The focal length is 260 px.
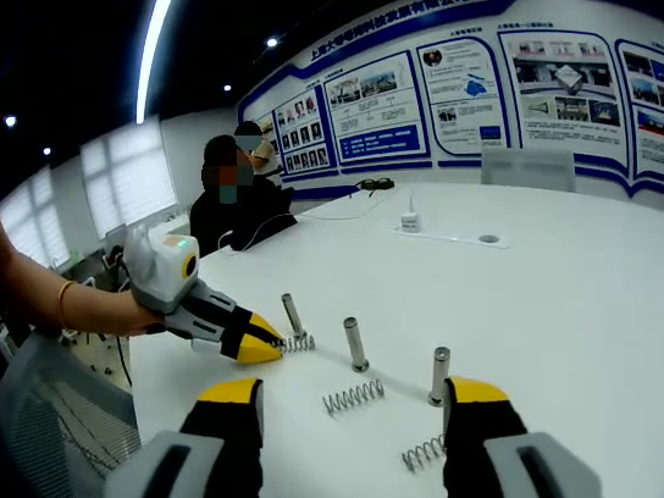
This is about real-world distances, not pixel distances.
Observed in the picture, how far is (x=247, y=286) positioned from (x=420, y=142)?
222.5 centimetres

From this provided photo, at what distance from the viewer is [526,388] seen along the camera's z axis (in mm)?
143

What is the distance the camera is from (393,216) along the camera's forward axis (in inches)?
26.52

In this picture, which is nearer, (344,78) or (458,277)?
(458,277)

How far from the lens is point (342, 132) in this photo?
2.766 m

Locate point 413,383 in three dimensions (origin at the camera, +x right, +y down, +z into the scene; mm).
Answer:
(69, 118, 193)

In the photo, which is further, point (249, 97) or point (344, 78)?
point (249, 97)

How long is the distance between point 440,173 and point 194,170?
3.982m

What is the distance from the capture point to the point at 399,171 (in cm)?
246.9

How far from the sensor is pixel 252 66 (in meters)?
3.393

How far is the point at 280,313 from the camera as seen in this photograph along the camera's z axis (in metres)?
0.353

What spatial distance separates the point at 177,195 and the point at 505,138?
4.666 meters

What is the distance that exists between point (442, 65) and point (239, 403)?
2.442 meters

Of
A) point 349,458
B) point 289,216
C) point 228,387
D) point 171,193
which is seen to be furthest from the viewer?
point 171,193

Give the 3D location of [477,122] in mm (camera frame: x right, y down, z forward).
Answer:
(1162, -1058, 1667)

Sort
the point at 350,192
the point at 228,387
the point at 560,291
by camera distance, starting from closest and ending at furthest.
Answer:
the point at 228,387 < the point at 560,291 < the point at 350,192

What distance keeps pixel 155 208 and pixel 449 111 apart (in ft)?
14.537

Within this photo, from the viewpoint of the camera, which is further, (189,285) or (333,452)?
(189,285)

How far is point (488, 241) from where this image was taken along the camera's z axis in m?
0.414

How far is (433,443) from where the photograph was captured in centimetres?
13.4

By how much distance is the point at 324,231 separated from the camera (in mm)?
680

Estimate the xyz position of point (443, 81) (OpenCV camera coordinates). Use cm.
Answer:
(90.8, -145.5, 169.4)

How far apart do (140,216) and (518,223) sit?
4.765m
